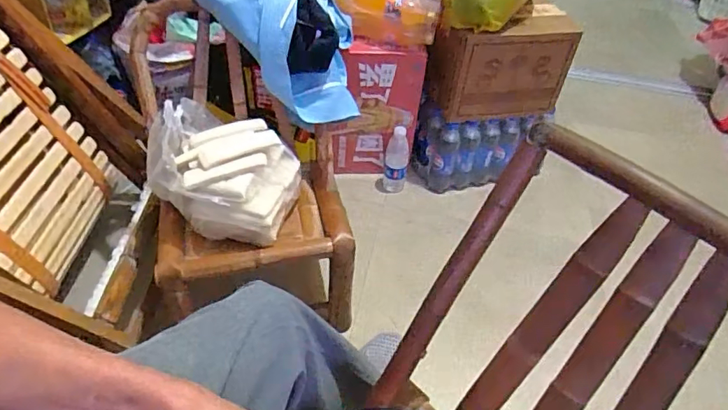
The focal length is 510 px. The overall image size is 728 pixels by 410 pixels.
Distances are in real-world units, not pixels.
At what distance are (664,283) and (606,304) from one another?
2.55 inches

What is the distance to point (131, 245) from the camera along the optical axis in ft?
3.328

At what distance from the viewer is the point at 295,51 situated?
3.156 ft

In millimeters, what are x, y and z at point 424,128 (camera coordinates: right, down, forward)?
(171, -216, 1420)

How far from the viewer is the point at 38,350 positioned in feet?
1.269

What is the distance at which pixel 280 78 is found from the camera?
0.983 meters

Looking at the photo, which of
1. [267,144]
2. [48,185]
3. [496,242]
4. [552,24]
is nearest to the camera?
[267,144]

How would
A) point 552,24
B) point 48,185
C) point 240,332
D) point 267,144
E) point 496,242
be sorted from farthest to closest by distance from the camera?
1. point 496,242
2. point 552,24
3. point 48,185
4. point 267,144
5. point 240,332

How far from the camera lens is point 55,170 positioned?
1.096m

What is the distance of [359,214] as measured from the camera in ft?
4.535

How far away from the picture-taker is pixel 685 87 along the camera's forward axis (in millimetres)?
1894

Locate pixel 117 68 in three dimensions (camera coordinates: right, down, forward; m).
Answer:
(-0.643, -0.358, 1.338)

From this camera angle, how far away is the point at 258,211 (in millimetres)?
916

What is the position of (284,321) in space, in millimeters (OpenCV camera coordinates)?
(-86, 127, 562)

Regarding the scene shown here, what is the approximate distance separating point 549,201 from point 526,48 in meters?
0.431

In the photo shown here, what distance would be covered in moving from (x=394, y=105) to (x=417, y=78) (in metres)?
0.093

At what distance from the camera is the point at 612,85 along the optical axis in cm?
191.9

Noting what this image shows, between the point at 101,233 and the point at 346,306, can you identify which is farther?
the point at 101,233

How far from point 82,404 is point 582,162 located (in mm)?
517

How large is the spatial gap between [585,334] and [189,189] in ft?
2.184

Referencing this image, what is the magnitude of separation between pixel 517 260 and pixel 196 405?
1146mm

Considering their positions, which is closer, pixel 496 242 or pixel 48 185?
pixel 48 185

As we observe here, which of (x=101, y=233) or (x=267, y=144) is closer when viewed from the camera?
(x=267, y=144)
